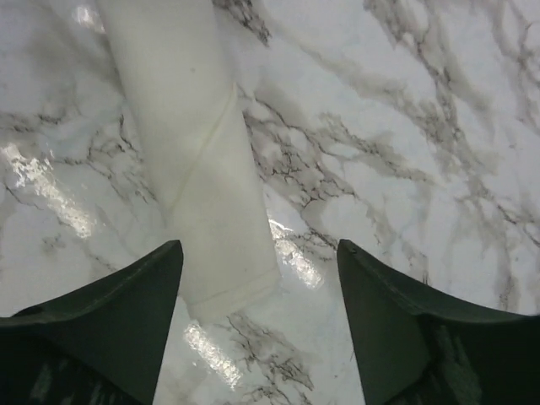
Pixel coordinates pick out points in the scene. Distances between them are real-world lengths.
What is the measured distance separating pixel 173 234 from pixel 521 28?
39.7cm

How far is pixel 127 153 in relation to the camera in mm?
261

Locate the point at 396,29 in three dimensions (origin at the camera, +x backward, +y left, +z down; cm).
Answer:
(-30.6, -11.6, -16.3)

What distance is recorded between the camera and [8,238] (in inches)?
9.64

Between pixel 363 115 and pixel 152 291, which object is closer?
pixel 152 291

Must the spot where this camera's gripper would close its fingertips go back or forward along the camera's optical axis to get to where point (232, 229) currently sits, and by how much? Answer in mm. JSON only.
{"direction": "forward", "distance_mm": 99}

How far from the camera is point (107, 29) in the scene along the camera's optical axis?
21.9 centimetres

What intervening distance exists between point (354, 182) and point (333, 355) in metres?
0.161

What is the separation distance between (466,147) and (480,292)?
0.149 m

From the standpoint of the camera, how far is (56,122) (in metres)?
0.249

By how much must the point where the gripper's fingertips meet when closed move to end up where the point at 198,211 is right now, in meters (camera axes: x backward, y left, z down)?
(-0.094, 0.048, -0.014)

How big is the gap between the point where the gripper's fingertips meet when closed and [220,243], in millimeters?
103

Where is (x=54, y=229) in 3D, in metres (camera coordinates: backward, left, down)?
(-0.251, 0.167, 0.020)

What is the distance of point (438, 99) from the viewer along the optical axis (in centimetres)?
31.8

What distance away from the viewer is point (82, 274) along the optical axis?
257mm

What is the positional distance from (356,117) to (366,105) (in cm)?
1.6

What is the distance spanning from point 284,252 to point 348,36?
20.2 centimetres

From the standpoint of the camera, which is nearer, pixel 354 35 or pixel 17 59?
pixel 17 59

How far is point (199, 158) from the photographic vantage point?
0.780 ft

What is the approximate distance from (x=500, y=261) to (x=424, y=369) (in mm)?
344

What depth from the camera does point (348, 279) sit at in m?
0.132

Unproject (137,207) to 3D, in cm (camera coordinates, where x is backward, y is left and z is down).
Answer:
(-26.4, 10.8, 0.3)

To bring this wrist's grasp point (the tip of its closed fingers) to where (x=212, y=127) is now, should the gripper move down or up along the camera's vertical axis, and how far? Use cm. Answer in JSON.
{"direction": "up", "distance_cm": 7.5}

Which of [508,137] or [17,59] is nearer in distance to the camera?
[17,59]

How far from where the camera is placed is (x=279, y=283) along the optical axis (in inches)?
11.46

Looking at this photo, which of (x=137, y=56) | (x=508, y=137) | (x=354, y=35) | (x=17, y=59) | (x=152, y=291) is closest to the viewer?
(x=152, y=291)

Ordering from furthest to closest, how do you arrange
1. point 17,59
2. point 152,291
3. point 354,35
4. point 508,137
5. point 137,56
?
point 508,137 → point 354,35 → point 17,59 → point 137,56 → point 152,291
